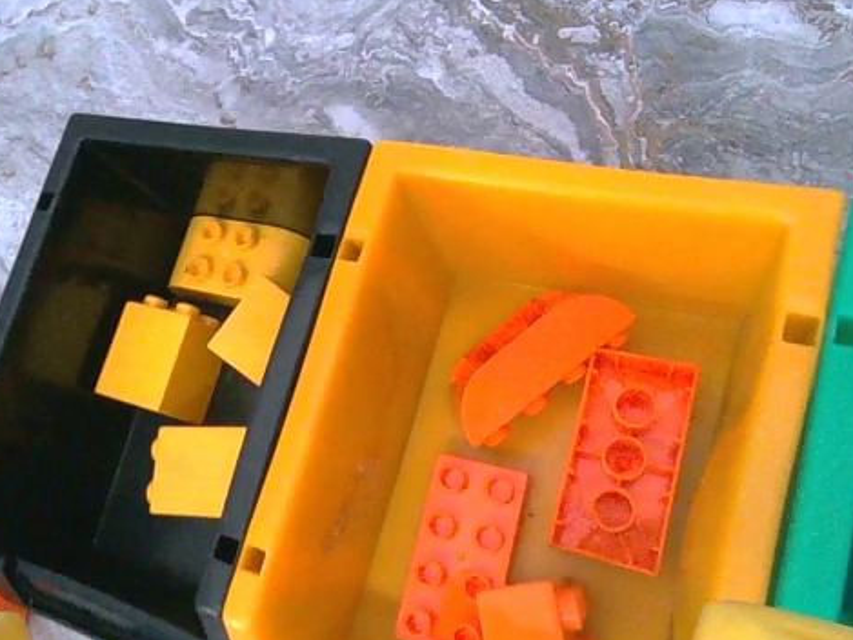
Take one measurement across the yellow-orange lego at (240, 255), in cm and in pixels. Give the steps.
Physical size: about 3.3 cm
Endpoints: (228, 303), (249, 222)
Size in pixels = sqrt((249 - 228)^2 + (303 - 222)^2) = 84 px
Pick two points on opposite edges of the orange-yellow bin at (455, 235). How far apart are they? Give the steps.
Physical size: about 11.8 cm
Endpoints: (285, 425), (777, 527)
Size in pixels = sqrt((777 - 285)^2 + (527 - 425)^2) = 502 px
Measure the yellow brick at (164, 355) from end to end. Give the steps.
Physical size: about 4.2 cm
Endpoints: (148, 408), (181, 304)
Size in pixels = sqrt((181 - 148)^2 + (408 - 304)^2) = 109 px
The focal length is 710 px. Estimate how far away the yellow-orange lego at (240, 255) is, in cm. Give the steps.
Depth = focal length * physical size / size in pixels = 710 * 3.3 / 84 = 27.9 cm
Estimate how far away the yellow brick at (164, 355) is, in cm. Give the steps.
Depth = focal length * physical size / size in pixels = 710 * 4.2 / 109 = 27.4 cm
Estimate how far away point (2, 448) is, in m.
0.25
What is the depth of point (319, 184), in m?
0.23
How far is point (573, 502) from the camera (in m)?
0.22
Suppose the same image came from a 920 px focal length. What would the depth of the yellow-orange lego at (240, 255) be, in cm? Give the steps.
Depth = focal length * physical size / size in pixels = 920 * 3.3 / 84 = 36.1 cm
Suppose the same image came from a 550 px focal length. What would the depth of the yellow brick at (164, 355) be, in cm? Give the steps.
Depth = focal length * physical size / size in pixels = 550 * 4.2 / 109 = 21.2 cm
